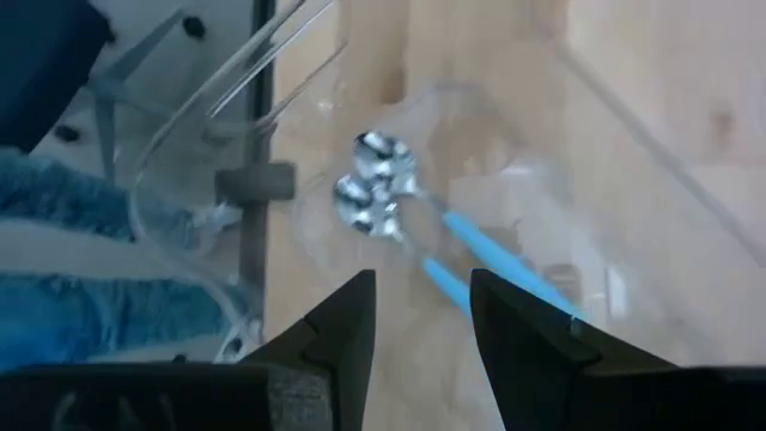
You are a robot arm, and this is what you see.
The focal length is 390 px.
Quick check: fingertips to the spoon at [368, 214], along the approach axis, how far? 12.5 cm
In which direction and by how much should the end effector translate sideways to align with the light-blue handle at [496, 256]? Right 4.9 cm
Must the end effector translate rightward to align with the spoon at [368, 214]? (Y/N) N
Let me know the depth of the light-blue handle at [496, 256]. 20.9 cm
